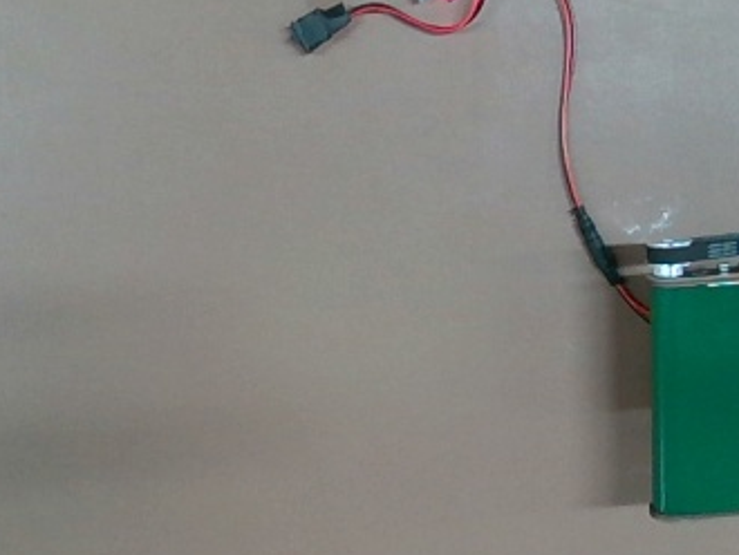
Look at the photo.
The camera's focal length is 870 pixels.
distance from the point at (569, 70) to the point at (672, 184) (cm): 10
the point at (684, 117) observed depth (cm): 58
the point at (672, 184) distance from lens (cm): 59
